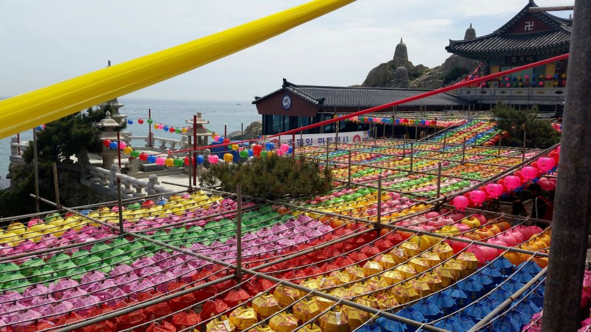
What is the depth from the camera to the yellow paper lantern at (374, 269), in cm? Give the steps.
Edges: (364, 274), (382, 267)
True span across the view ≈ 30.2 cm
Span in the image = √((382 − 364)² + (274 − 267)²) = 19 px
Focal length ≈ 480 px
Distance from the camera = focal length × true span / span in the image = 480 × 30.2 / 19 = 762.9 cm
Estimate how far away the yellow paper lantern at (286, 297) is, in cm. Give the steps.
Edges: (272, 294), (299, 294)
True span across the view ≈ 35.9 cm
Span in the image = 299 − 272 = 27 px
Distance from the camera = focal length × true span / span in the image = 480 × 35.9 / 27 = 638.2 cm
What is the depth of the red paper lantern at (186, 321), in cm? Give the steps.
Edges: (172, 323), (200, 317)
True span across the view ≈ 35.2 cm
Span in the image = √((200 − 172)² + (323 − 317)²) = 29 px
Distance from the camera = focal length × true span / span in the image = 480 × 35.2 / 29 = 582.6 cm
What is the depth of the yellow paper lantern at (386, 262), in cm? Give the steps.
Edges: (382, 254), (390, 268)
True span across the view ≈ 26.1 cm
Span in the image = √((390 − 382)² + (268 − 254)²) = 16 px
Distance from the camera = focal length × true span / span in the image = 480 × 26.1 / 16 = 783.0 cm
